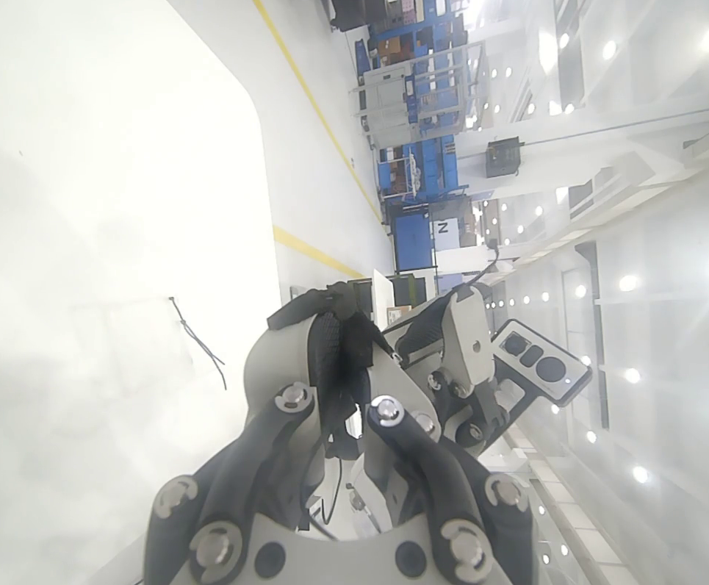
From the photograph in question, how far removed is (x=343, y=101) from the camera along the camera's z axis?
13.485ft

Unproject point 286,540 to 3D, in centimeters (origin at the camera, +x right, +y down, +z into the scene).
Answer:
(-1.3, 4.9, 5.9)

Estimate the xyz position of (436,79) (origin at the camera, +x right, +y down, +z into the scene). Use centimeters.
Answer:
(112.1, -290.7, 493.1)

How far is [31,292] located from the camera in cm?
24.0

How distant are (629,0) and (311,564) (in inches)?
264.27

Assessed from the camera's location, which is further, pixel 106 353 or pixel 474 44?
pixel 474 44

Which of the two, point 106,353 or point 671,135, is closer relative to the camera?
point 106,353

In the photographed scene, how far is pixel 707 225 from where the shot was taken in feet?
13.103

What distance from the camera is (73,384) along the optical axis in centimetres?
25.6

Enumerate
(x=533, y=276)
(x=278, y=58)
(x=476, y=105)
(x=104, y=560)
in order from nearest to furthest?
(x=104, y=560) < (x=278, y=58) < (x=476, y=105) < (x=533, y=276)

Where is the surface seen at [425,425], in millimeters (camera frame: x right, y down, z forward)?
(20, 38, 88)

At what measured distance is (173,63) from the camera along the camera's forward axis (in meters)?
0.426

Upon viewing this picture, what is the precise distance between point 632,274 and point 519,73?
11.488 ft

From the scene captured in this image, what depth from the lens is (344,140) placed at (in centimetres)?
400.1

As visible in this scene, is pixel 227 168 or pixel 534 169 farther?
pixel 534 169

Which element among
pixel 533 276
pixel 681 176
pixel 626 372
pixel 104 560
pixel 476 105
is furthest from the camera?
pixel 533 276

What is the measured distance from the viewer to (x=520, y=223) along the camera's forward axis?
21.834 ft

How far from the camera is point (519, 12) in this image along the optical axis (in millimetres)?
5396

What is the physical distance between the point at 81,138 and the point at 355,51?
5680 mm

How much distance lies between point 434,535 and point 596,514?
23.399 ft

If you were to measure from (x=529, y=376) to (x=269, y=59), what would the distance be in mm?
2738

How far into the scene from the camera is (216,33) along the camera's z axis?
1.796 m

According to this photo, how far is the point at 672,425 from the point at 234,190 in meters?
5.786
